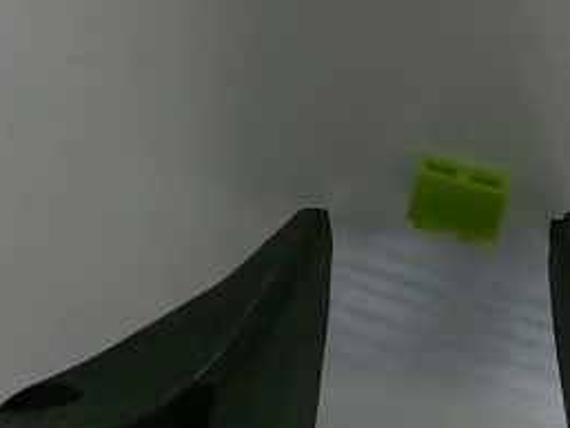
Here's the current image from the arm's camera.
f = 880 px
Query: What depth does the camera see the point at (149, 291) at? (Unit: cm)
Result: 17.3 cm
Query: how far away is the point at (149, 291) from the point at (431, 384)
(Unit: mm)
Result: 55 mm
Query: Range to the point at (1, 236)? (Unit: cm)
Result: 17.5 cm
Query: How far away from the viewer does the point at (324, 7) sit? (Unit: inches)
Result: 5.6 in
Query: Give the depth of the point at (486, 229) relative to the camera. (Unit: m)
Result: 0.148 m
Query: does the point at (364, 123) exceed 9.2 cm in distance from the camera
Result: yes
